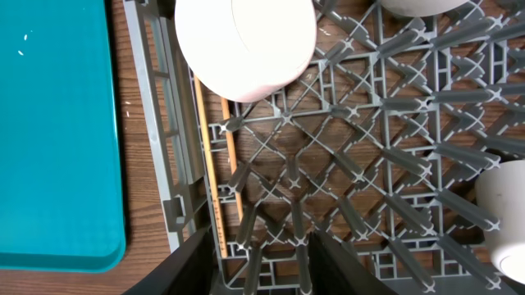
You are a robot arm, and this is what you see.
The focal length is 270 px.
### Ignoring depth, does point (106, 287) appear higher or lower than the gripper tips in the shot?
Lower.

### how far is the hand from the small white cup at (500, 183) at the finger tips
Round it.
~25 cm.

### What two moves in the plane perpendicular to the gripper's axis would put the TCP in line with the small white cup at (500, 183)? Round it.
21 cm right; 6 cm down.

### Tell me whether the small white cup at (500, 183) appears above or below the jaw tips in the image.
Above.

